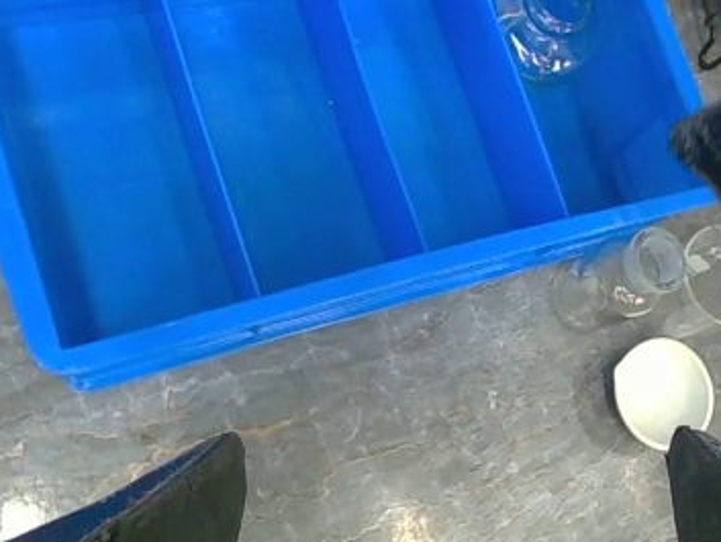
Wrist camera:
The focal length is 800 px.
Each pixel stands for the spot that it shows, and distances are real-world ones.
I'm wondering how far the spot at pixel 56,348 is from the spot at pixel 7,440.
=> ~92mm.
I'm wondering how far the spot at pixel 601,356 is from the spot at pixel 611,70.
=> ~170mm.
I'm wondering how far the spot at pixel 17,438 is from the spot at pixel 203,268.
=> ~116mm.
